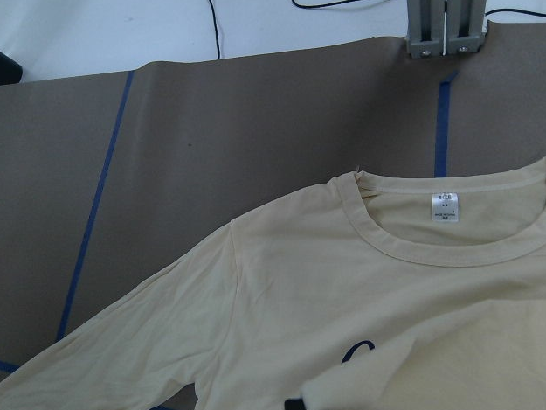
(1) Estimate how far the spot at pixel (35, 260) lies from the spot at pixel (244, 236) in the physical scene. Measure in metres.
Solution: Looks like 0.293 metres.
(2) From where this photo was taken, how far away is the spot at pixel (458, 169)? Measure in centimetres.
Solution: Around 36.3 centimetres.
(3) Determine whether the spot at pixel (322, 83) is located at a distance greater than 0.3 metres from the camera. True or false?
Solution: True
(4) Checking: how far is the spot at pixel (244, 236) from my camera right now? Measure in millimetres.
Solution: Around 411 millimetres.
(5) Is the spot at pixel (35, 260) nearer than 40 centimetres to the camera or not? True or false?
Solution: False
